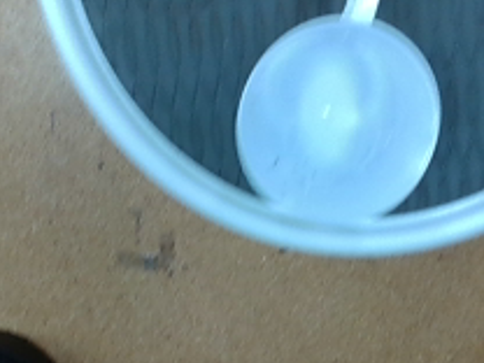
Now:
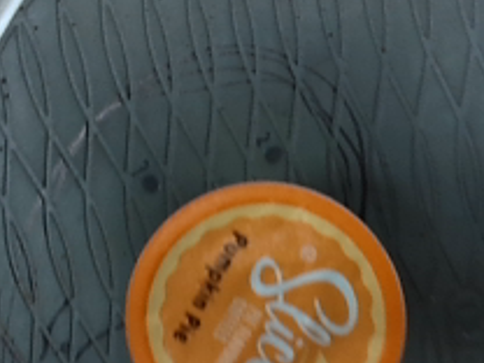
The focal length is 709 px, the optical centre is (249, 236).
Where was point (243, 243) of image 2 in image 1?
out of view
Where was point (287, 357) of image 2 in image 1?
out of view
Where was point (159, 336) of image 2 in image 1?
out of view
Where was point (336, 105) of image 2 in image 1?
out of view
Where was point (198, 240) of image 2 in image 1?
out of view
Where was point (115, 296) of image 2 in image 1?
out of view
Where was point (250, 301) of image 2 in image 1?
out of view
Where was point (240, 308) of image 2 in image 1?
out of view
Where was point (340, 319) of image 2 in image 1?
out of view
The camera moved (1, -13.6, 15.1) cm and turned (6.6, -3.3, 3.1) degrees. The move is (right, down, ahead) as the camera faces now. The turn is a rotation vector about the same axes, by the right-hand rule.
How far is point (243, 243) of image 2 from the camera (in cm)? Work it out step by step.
Same point in image 1: out of view, so can't triangulate
Estimated depth ≈ 12.7 cm
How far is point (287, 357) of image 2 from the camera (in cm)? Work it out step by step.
Same point in image 1: out of view, so can't triangulate
Estimated depth ≈ 13.0 cm
